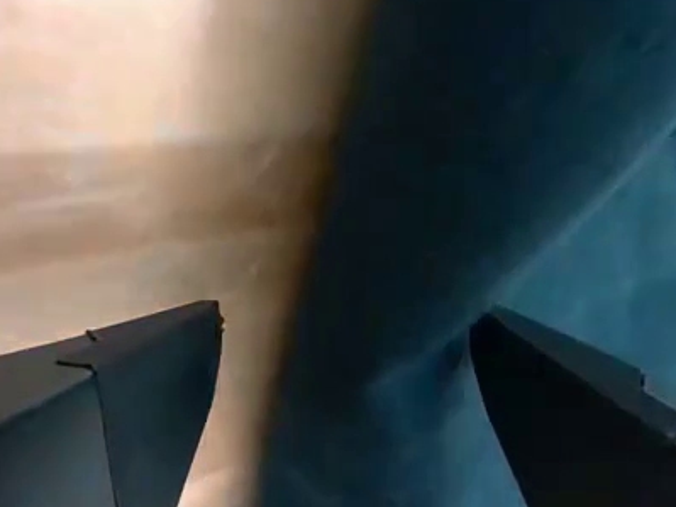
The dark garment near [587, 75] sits 6.2 centimetres from the gripper's fingertips.
